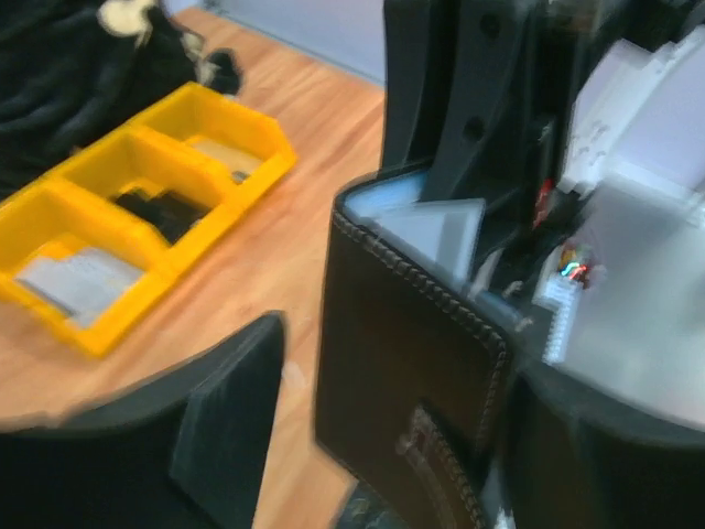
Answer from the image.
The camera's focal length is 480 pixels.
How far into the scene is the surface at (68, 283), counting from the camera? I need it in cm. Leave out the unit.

54.6

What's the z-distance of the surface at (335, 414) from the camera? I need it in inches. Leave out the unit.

6.8

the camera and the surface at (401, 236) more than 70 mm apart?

Yep.

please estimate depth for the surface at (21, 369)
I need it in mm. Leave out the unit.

496

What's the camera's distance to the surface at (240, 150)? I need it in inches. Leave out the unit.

27.9

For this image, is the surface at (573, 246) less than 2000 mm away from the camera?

Yep.

